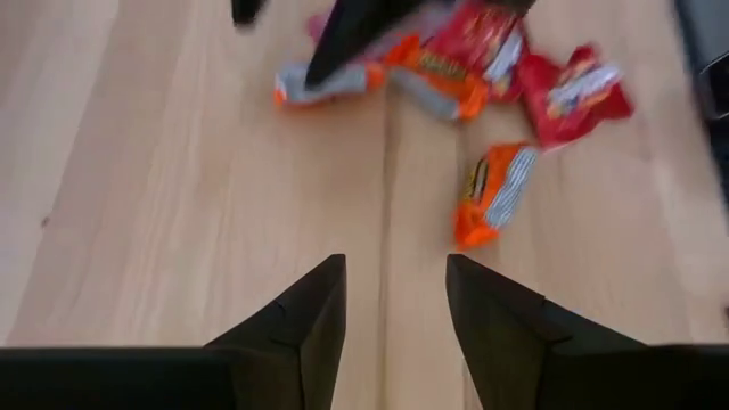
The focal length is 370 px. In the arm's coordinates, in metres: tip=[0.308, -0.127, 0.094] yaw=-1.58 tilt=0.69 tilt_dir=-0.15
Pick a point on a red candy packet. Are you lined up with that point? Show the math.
Red candy packet: at (575, 97)
Going straight down, the gripper lands at: (365, 302)
Offset right in the picture ≈ 0.138 m
Offset up in the picture ≈ 0.132 m
Picture right, in the arm's axes = (cos(yaw), sin(yaw)) = (cos(-1.58), sin(-1.58)) = (-0.009, -1.000)
Picture up, in the arm's axes = (-sin(yaw), cos(yaw)) = (1.000, -0.009)
Move = offset right × picture right + offset up × picture up = 0.138 × (-0.009, -1.000) + 0.132 × (1.000, -0.009) = (0.131, -0.139) m
New position = tip + move = (0.308, -0.127) + (0.131, -0.139) = (0.439, -0.266) m
Distance to move = √(0.131² + (-0.139)²) = 0.191 m
Lined up (within 0.02 m)? 0.191 ≥ 0.02, so no
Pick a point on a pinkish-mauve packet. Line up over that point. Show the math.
Pinkish-mauve packet: at (428, 18)
Going straight down, the gripper lands at: (365, 302)
Offset right in the picture ≈ 0.045 m
Offset up in the picture ≈ 0.201 m
Picture right, in the arm's axes = (cos(yaw), sin(yaw)) = (cos(-1.58), sin(-1.58)) = (-0.009, -1.000)
Picture up, in the arm's axes = (-sin(yaw), cos(yaw)) = (1.000, -0.009)
Move = offset right × picture right + offset up × picture up = 0.045 × (-0.009, -1.000) + 0.201 × (1.000, -0.009) = (0.201, -0.047) m
New position = tip + move = (0.308, -0.127) + (0.201, -0.047) = (0.509, -0.174) m
Distance to move = √(0.201² + (-0.047)²) = 0.206 m
Already lined up (within 0.02 m)? 0.206 ≥ 0.02, so no
